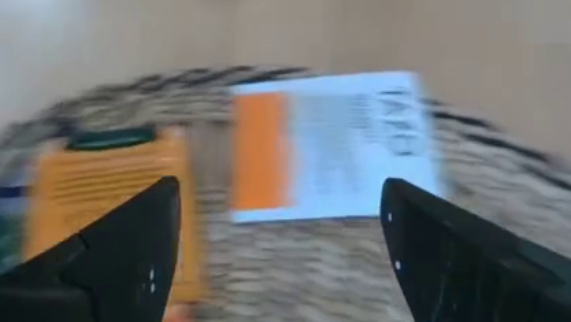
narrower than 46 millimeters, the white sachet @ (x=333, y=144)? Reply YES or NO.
NO
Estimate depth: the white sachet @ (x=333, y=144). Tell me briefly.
Its depth is about 187 millimeters.
